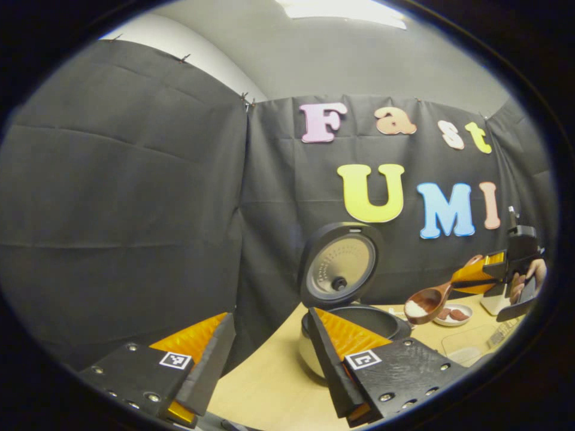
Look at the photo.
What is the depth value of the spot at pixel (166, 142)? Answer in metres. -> It's 0.613 m away.
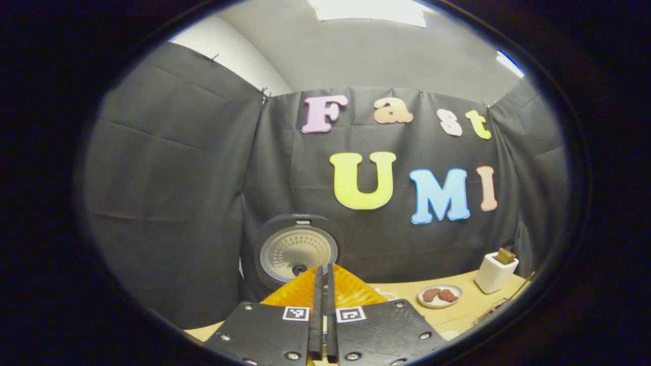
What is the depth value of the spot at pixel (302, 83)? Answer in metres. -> It's 2.320 m away.
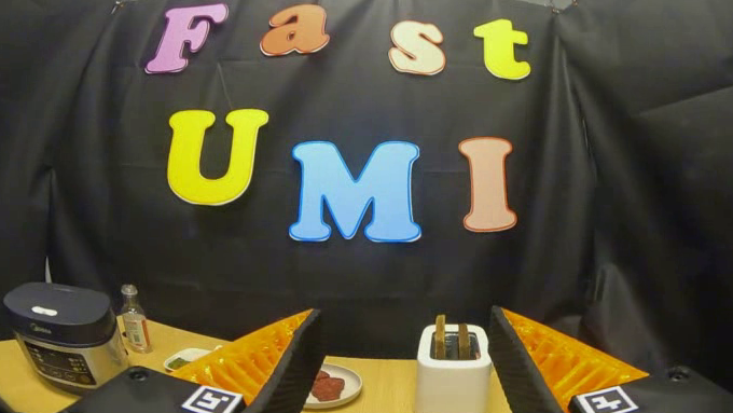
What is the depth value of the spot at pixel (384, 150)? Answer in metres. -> It's 0.963 m away.
